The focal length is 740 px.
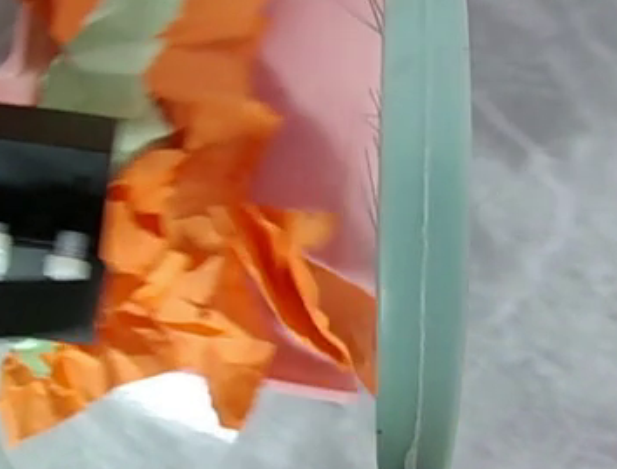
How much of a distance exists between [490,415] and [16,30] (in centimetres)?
24.4

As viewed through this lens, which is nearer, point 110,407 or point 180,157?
point 180,157

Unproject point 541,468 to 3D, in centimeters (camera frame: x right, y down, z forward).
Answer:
(10.3, 10.6, 30.9)

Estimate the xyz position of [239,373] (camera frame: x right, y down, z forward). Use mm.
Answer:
(-22, 43, 226)

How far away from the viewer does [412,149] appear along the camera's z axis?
76mm

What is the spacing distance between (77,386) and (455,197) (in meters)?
0.168

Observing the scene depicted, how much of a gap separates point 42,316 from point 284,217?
11.2 centimetres

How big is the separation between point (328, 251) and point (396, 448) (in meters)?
0.194

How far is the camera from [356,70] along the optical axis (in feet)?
0.843

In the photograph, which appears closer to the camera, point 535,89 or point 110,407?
point 535,89

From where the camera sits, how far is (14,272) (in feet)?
0.445

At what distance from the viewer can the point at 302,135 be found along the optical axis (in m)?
0.262

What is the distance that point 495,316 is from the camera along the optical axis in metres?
0.287

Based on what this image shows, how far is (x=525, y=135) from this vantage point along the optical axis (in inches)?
10.53

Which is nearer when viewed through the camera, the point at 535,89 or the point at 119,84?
the point at 119,84

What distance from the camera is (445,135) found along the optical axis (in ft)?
0.246

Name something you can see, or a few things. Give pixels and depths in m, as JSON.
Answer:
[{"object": "slim green plastic hand brush", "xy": [420, 149], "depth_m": 0.075}]

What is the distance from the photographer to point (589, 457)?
31.0 cm
